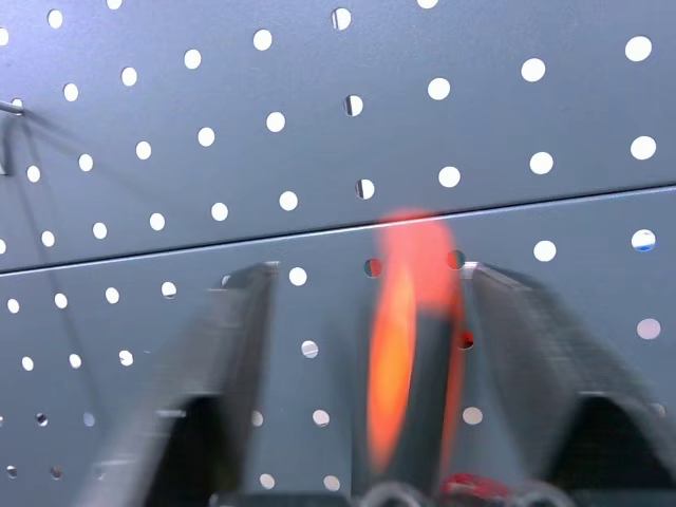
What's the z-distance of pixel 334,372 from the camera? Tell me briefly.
Somewhere near 14.8cm.
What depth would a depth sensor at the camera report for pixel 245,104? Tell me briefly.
Somewhere near 15.0cm.
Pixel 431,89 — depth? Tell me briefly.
I'd say 13.4cm.
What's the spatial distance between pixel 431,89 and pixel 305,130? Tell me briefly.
Roughly 4.4cm.
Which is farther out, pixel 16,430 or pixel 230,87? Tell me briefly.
That would be pixel 16,430.
